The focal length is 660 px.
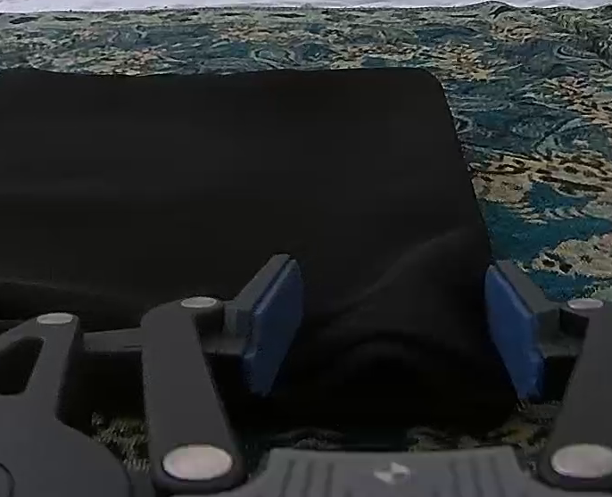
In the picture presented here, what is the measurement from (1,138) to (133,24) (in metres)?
0.386

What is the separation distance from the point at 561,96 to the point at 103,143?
0.256 metres

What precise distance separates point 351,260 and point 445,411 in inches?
2.10

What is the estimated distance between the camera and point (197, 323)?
0.099 meters

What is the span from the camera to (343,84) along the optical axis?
0.927 ft

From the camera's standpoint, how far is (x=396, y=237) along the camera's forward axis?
0.178 m

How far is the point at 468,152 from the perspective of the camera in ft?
0.941

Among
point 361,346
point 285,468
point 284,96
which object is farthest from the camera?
point 284,96

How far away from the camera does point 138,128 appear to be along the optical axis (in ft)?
0.824

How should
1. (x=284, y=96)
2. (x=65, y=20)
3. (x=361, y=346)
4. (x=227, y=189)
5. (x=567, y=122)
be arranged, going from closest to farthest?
(x=361, y=346) < (x=227, y=189) < (x=284, y=96) < (x=567, y=122) < (x=65, y=20)

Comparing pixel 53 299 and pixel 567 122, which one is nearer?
pixel 53 299

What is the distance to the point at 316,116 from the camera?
0.839 feet

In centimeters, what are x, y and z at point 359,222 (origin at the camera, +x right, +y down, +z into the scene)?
(1.5, -0.7, 18.7)

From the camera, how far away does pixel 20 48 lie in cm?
50.7

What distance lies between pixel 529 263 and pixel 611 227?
40mm

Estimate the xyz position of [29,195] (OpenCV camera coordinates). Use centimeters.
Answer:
(-9.0, -1.3, 20.3)

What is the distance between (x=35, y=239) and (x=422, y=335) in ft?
0.370

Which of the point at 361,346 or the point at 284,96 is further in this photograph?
the point at 284,96

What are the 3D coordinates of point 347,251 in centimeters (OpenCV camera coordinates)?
(1.1, 0.1, 17.4)

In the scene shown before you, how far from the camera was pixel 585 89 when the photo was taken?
363 millimetres

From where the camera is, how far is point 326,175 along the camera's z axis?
214 millimetres

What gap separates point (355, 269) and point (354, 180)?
0.167ft
